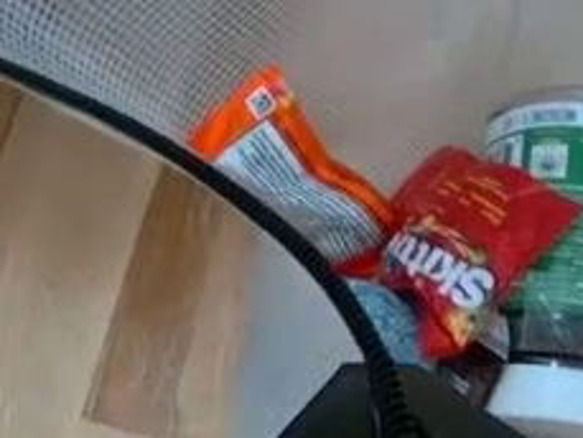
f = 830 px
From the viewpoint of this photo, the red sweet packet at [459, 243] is 26.6 cm away.
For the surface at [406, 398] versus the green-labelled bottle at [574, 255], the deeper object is the green-labelled bottle at [574, 255].
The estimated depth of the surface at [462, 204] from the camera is 27.3 cm.
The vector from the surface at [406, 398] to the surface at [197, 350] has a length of 23.9 cm.
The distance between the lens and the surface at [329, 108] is 35.3 cm.
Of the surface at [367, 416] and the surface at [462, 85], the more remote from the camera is the surface at [462, 85].
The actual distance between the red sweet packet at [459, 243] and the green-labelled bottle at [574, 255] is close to 3.6 cm.
